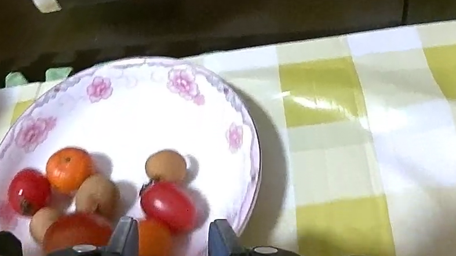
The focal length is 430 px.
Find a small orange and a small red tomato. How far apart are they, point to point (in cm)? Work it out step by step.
Small orange: pixel (68, 167), depth: about 27.2 cm
Small red tomato: pixel (29, 187), depth: about 26.5 cm
Offset across the image: about 2.8 cm
Depth offset = 27.2 - 26.5 = 0.7 cm
Distance = sqrt(offset across the image^2 + depth offset^2) = sqrt(2.8^2 + 0.7^2) = 2.9 cm
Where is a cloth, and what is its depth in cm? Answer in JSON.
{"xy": [419, 148], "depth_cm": 23.9}
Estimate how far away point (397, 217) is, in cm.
22.2
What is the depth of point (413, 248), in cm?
20.8
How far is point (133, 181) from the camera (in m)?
0.28
